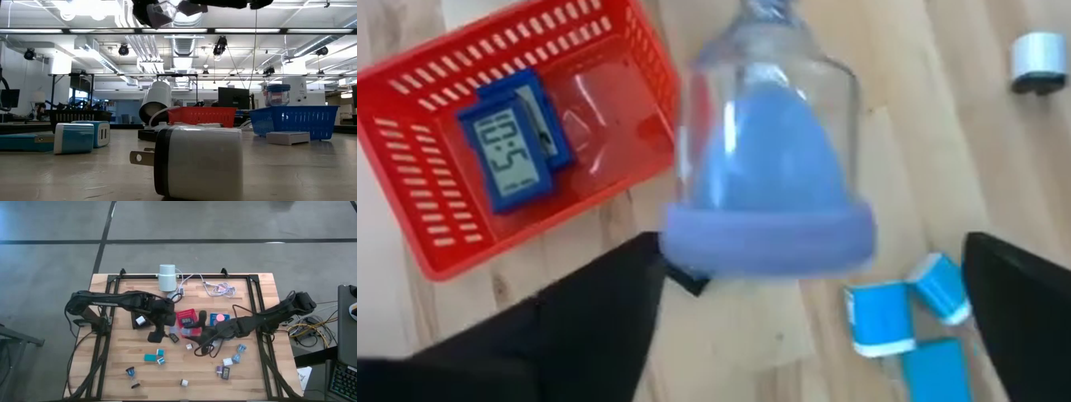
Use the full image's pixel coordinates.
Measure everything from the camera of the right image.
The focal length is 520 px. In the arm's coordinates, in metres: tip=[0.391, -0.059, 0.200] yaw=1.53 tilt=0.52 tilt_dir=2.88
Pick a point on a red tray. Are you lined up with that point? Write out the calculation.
Red tray: at (403, 190)
Spot straight below the gripper: (822, 252)
Gap right in the image ≈ -0.174 m
Gap up in the image ≈ 0.028 m
Image right, in the arm's axes = (cos(yaw), sin(yaw)) = (cos(1.53), sin(1.53)) = (0.041, 0.999)
Image up, in the arm's axes = (-sin(yaw), cos(yaw)) = (-0.999, 0.041)
Move = gap right × image right + gap up × image up = -0.174 × (0.041, 0.999) + 0.028 × (-0.999, 0.041) = (-0.035, -0.173) m
New position = tip + move = (0.391, -0.059) + (-0.035, -0.173) = (0.356, -0.232) m
Distance to move = √((-0.035)² + (-0.173)²) = 0.177 m
Lined up (within 0.02 m)? 0.177 ≥ 0.02, so no
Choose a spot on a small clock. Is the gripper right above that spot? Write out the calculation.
Small clock: at (512, 155)
Spot straight below the gripper: (822, 252)
Gap right in the image ≈ -0.133 m
Gap up in the image ≈ 0.051 m
Image right, in the arm's axes = (cos(yaw), sin(yaw)) = (cos(1.53), sin(1.53)) = (0.041, 0.999)
Image up, in the arm's axes = (-sin(yaw), cos(yaw)) = (-0.999, 0.041)
Move = gap right × image right + gap up × image up = -0.133 × (0.041, 0.999) + 0.051 × (-0.999, 0.041) = (-0.056, -0.131) m
New position = tip + move = (0.391, -0.059) + (-0.056, -0.131) = (0.335, -0.190) m
Distance to move = √((-0.056)² + (-0.131)²) = 0.142 m
Lined up (within 0.02 m)? 0.142 ≥ 0.02, so no
